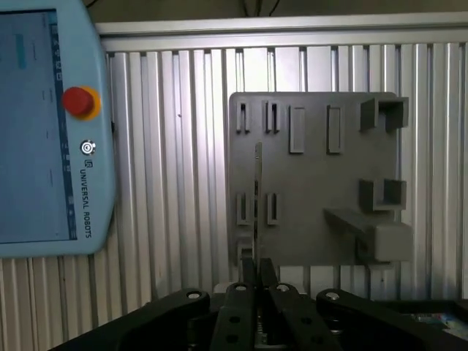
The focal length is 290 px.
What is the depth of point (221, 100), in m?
0.360
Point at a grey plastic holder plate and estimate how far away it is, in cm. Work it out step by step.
Pixel: (329, 142)
Edge pixels: (318, 93), (318, 264)
Span in the image = 264 - 93 = 171 px
Actual span ≈ 21.4 cm
Depth = focal length * actual span / span in the image = 290 * 21.4 / 171 = 36.3 cm
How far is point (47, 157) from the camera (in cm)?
32.8
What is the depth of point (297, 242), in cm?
36.2
